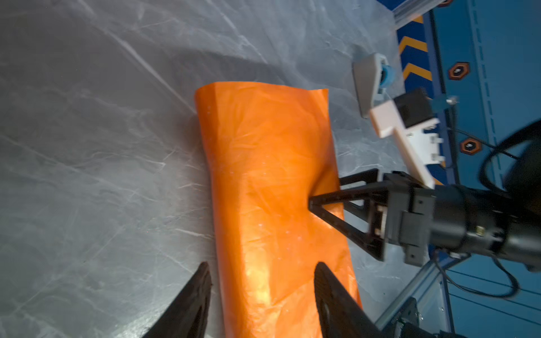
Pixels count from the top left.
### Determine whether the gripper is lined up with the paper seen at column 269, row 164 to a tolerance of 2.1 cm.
Yes.

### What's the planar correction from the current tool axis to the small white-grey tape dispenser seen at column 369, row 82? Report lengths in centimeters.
Right 22.9 cm and up 5.6 cm.

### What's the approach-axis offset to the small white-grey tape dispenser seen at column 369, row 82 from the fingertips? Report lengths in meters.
0.366 m.

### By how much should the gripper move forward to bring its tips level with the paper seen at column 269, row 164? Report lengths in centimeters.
10.6 cm.

